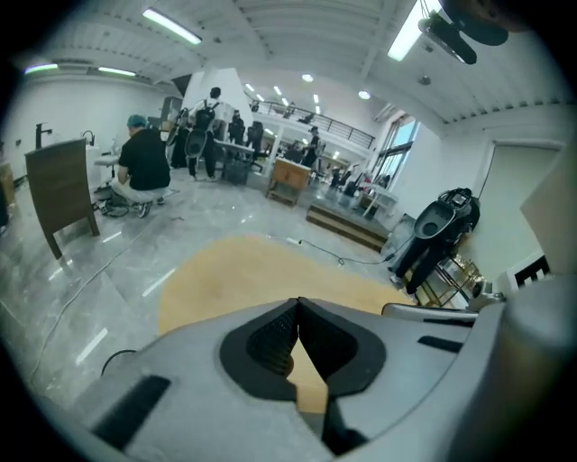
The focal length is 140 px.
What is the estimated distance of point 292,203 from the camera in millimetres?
2553

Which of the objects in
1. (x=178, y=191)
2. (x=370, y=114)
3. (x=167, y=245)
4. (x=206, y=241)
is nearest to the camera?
(x=167, y=245)

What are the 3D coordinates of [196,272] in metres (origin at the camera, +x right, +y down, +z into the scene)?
(-0.272, 0.114, 0.322)

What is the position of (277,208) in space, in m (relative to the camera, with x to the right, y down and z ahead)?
(-0.275, -0.356, 2.179)

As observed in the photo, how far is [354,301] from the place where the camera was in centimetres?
42.5

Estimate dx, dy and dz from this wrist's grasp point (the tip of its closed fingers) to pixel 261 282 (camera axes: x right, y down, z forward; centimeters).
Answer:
(-10.5, 10.0, 27.0)

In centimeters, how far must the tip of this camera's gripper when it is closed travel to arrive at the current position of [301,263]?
41.5

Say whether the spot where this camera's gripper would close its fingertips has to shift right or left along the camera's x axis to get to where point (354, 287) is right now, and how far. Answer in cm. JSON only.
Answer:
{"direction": "right", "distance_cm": 23.0}

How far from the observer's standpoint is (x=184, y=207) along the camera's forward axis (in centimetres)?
129.6

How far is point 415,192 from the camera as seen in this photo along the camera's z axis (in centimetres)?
222.9

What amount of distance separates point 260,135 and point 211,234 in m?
2.730

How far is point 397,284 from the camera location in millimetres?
1484

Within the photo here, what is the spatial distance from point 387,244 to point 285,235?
1.680 metres

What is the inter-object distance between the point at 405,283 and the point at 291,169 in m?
2.453

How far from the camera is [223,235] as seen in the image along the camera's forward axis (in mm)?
1178

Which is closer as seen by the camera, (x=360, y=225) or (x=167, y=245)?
(x=167, y=245)

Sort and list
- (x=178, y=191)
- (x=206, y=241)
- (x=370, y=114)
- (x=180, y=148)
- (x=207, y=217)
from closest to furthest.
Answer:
(x=206, y=241)
(x=207, y=217)
(x=178, y=191)
(x=180, y=148)
(x=370, y=114)

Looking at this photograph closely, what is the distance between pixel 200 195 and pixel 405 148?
527.5 centimetres

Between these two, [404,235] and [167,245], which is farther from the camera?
[404,235]

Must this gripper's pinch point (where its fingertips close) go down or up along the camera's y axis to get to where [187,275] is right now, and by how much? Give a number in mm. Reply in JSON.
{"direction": "down", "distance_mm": 67}

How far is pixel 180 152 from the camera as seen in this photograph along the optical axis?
2.175m

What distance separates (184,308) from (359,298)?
1.759 ft

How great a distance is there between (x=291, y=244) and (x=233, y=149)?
2.191 m

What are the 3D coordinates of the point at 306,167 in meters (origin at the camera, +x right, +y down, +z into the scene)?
(0.206, -1.104, 2.240)

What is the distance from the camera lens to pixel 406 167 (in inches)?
108.74

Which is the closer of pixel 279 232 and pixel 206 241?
pixel 206 241

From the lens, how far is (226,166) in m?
2.670
